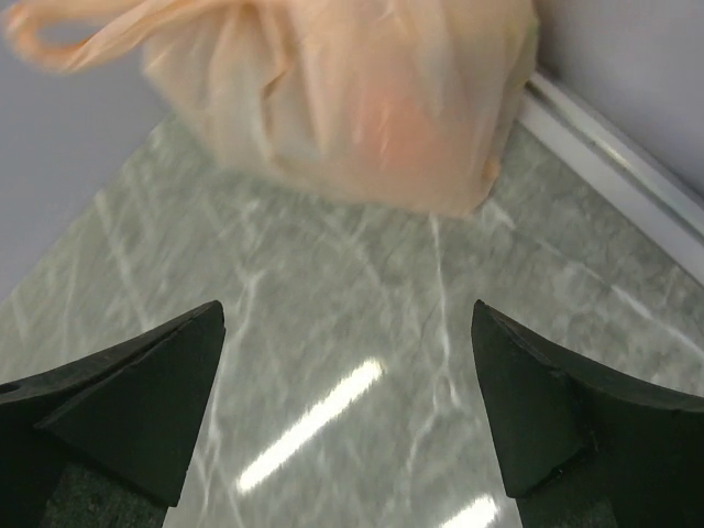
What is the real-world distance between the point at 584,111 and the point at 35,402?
0.371 metres

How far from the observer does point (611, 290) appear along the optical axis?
1.008ft

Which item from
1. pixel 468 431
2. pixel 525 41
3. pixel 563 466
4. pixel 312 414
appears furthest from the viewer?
pixel 312 414

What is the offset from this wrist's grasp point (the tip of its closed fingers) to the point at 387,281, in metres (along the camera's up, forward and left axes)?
(0.003, 0.204, -0.027)

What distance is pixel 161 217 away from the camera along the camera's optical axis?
0.421 metres

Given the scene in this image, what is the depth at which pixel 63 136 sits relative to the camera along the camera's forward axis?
1.250 feet

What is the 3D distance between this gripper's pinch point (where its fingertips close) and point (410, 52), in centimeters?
16.5

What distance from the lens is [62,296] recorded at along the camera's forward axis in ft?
1.470

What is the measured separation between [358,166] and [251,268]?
0.555ft

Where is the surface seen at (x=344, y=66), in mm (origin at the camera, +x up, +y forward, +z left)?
(109, 240, 9)

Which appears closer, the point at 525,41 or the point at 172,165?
the point at 525,41

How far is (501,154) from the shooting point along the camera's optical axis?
0.334 meters

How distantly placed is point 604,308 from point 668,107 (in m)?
0.144

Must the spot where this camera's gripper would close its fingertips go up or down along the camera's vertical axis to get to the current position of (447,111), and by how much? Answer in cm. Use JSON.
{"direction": "up", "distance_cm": 10.7}

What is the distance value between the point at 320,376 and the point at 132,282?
0.216 m

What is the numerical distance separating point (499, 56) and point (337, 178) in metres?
0.124

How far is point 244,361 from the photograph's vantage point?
0.382 meters

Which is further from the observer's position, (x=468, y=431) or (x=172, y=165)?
(x=172, y=165)

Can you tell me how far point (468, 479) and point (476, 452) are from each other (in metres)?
0.021

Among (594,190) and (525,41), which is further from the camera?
(594,190)

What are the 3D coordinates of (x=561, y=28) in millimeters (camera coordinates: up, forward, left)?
(173, 316, -148)

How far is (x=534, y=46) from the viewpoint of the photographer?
0.296m

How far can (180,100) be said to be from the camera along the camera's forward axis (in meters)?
0.307

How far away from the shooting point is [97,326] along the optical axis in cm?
43.2

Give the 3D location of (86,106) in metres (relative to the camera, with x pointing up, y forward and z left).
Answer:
(0.136, 0.374, 0.240)

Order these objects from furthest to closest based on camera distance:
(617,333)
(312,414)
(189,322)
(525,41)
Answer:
(312,414), (617,333), (525,41), (189,322)

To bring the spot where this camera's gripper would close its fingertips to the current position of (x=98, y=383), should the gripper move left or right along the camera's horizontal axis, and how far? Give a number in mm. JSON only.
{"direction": "left", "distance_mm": 45}
